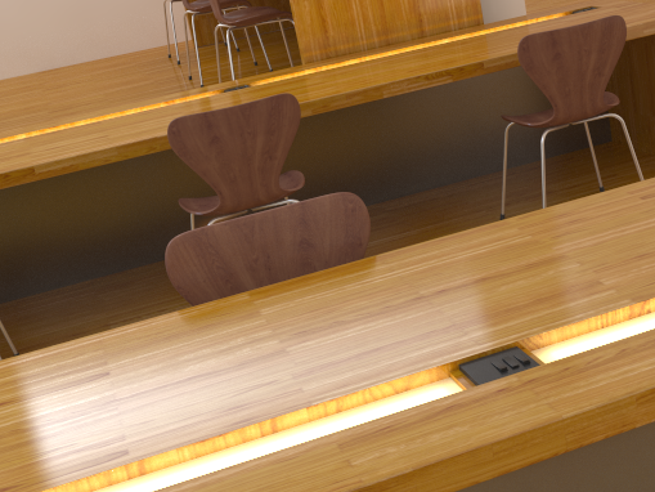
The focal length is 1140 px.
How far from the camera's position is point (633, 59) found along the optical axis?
14.5 feet

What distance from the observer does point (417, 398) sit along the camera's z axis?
5.05 ft

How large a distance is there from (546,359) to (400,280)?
0.41 meters

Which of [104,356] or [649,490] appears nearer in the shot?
[649,490]

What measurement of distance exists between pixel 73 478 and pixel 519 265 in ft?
2.58

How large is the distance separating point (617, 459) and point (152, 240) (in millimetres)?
3146

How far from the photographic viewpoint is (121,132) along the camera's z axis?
373cm

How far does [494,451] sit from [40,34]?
6.83 metres

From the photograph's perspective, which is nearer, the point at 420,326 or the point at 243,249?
the point at 420,326

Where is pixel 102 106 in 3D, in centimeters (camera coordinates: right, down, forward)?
(-112, -70, 582)

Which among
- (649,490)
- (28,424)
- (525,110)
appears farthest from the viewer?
(525,110)

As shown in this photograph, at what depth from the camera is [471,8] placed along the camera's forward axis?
452 cm

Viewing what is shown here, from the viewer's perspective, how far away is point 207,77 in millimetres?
6087

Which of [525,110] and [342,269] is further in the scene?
[525,110]

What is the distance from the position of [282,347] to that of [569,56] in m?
2.14

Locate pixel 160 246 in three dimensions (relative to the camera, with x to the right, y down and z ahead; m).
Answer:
(-0.63, 0.00, 4.39)

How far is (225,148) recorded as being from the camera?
10.9 ft

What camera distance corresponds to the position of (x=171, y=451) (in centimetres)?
150

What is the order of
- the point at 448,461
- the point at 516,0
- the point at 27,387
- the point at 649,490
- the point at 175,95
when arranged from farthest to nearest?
1. the point at 516,0
2. the point at 175,95
3. the point at 27,387
4. the point at 649,490
5. the point at 448,461

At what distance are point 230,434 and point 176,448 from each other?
2.8 inches

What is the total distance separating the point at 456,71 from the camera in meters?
3.75

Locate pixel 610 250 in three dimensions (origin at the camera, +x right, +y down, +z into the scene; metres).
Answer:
(0.47, 0.01, 1.85)

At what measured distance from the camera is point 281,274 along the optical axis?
2.18 metres
